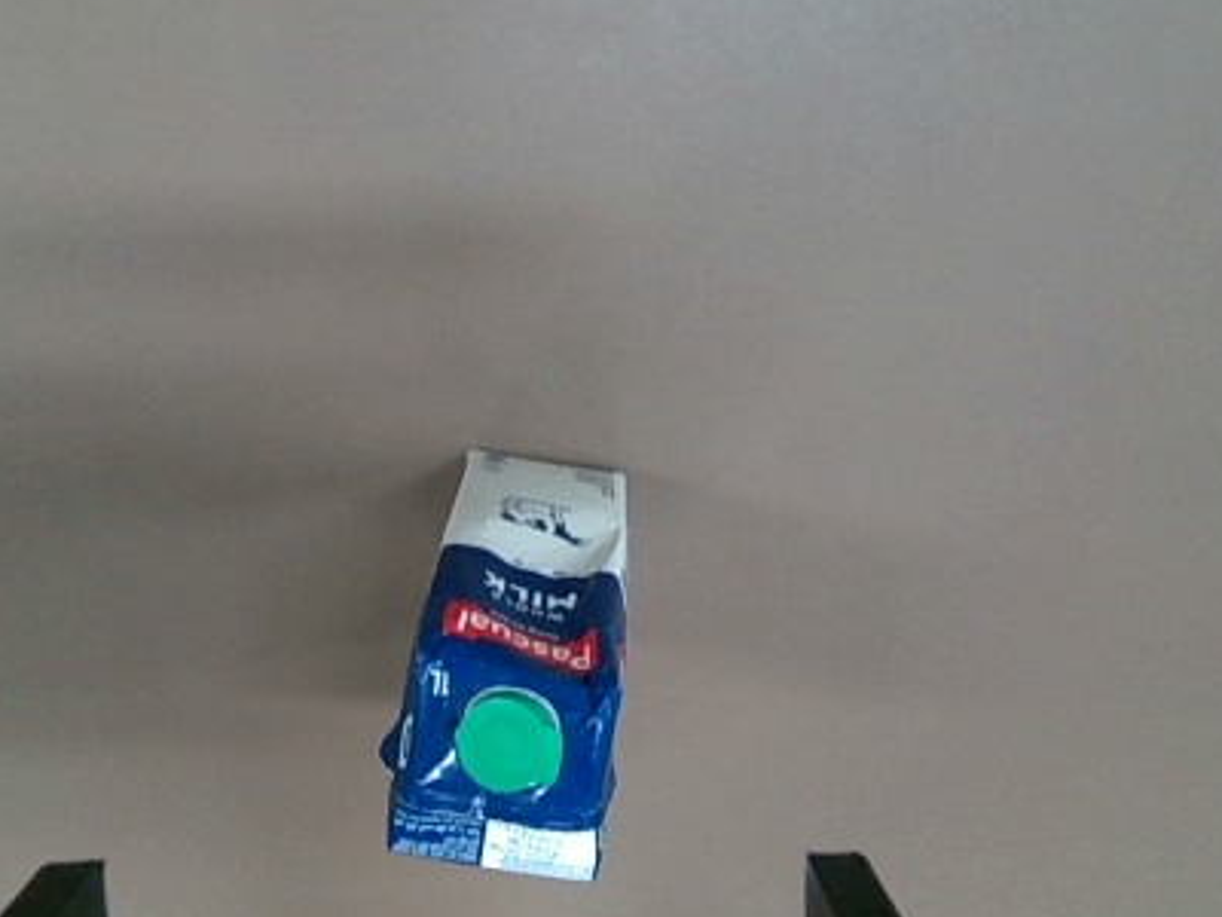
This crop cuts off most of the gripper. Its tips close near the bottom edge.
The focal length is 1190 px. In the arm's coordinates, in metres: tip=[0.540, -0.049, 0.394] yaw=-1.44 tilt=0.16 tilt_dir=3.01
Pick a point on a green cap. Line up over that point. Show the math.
Green cap: pixel (511, 732)
Spot straight below the gripper: (539, 340)
Gap right in the image ≈ -0.004 m
Gap up in the image ≈ -0.087 m
Image right, in the arm's axes = (cos(yaw), sin(yaw)) = (cos(-1.44), sin(-1.44)) = (0.130, -0.991)
Image up, in the arm's axes = (-sin(yaw), cos(yaw)) = (0.991, 0.130)
Move = gap right × image right + gap up × image up = -0.004 × (0.130, -0.991) + (-0.087) × (0.991, 0.130) = (-0.087, -0.007) m
Goal = tip + move = (0.540, -0.049) + (-0.087, -0.007) = (0.453, -0.056) m
Distance to move = √((-0.087)² + (-0.007)²) = 0.087 m
Lined up before the move (within 0.02 m)? 0.087 ≥ 0.02, so no
